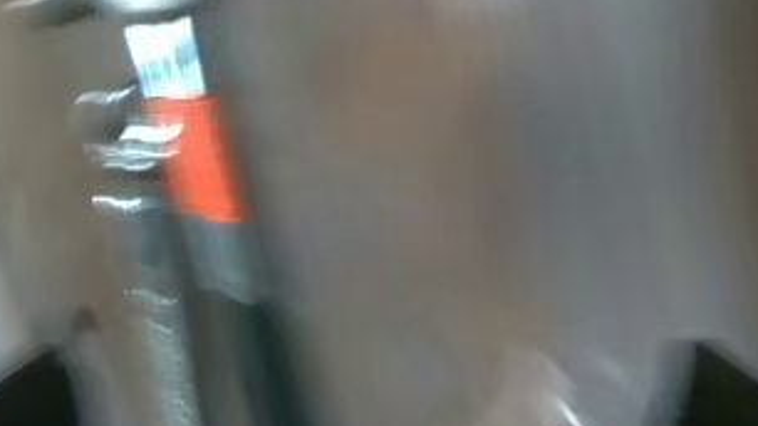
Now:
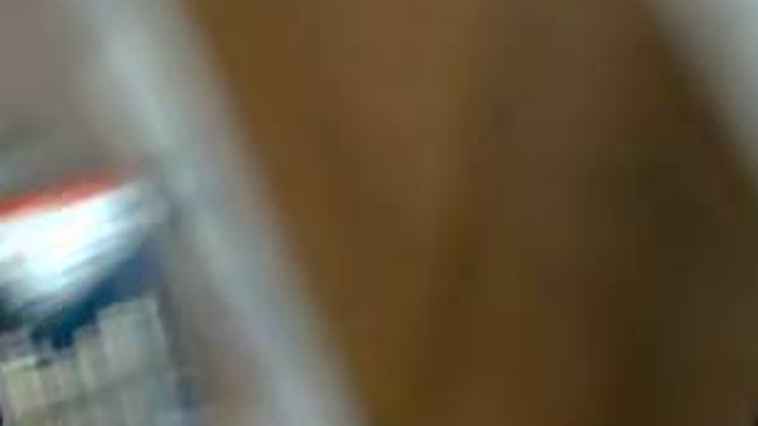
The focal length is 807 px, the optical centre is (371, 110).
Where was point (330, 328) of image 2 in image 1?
[683, 281]
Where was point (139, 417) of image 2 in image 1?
[426, 351]
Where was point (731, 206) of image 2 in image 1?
out of view
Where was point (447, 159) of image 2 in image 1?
out of view
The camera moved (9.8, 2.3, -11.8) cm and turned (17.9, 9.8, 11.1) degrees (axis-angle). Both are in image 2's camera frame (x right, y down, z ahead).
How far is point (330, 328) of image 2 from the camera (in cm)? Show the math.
In image 1: (683, 281)
Lens distortion: small
Without the rotation = (683, 281) rotated by (-17.9, -9.8, -11.1) degrees = (611, 496)
Disparity in x = 611 - 330 = 281 px
Pixels from centre = 611 - 371 = 240 px
Depth = (focal length × move right - pixels from centre × move ahead) / disparity = (807 × 9.8 - 240 × (-11.8)) / 281 = (7908.6 - (-2832)) / 281 = 10740.6 / 281 = 38.2 cm
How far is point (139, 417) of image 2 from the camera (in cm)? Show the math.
In image 1: (426, 351)
Lens distortion: small
Without the rotation = (426, 351) rotated by (-17.9, -9.8, -11.1) degrees = (365, 659)
Disparity in y = 659 - 417 = 242 px
Pixels from centre = 659 - 110 = 549 px
Depth = (focal length × move down - pixels from centre × move ahead) / disparity = (807 × 2.3 - 549 × (-11.8)) / 242 = (1856.1 - (-6478.2)) / 242 = 8334.3 / 242 = 34.4 cm
